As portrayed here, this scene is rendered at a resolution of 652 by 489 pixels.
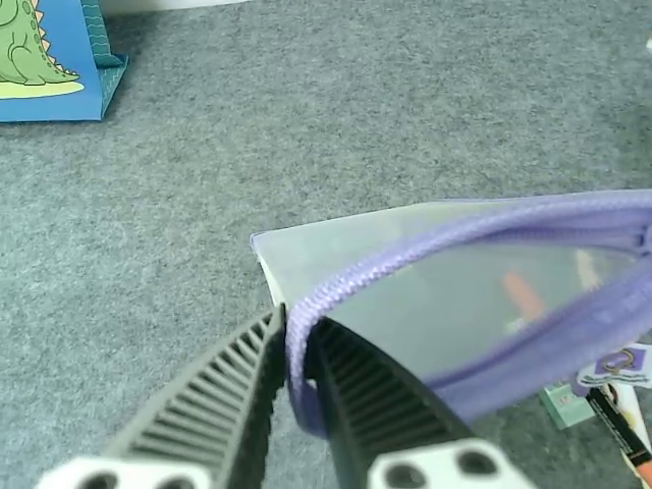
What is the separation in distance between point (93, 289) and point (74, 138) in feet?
0.496

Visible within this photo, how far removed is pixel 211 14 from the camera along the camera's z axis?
45.2 cm

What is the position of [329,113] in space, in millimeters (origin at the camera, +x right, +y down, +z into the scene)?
(5, -106, 374)

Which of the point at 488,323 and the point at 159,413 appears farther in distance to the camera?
the point at 488,323

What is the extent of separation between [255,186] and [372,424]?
0.278m

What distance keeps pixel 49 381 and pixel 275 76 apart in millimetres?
289

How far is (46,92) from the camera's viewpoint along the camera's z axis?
388mm

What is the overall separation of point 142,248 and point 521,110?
0.301 metres

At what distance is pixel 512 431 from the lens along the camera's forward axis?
0.822 ft

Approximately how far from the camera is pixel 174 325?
302 millimetres

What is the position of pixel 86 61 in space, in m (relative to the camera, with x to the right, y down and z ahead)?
(-0.193, -0.148, 0.375)

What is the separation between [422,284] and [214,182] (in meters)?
0.179

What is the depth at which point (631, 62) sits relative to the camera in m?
0.362

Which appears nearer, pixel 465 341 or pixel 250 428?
pixel 250 428

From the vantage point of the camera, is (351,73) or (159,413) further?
(351,73)

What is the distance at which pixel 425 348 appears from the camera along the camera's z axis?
255mm

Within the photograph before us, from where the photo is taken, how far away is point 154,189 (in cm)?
35.7

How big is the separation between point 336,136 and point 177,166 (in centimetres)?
12.8

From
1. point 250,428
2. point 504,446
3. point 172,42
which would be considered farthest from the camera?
point 172,42

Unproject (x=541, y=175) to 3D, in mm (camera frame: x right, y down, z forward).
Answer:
(152, -48, 324)

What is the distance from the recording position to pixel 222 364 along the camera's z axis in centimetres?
10.5

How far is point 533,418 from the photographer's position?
25.3 cm

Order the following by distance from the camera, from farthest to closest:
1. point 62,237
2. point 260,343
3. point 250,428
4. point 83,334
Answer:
point 62,237 → point 83,334 → point 260,343 → point 250,428
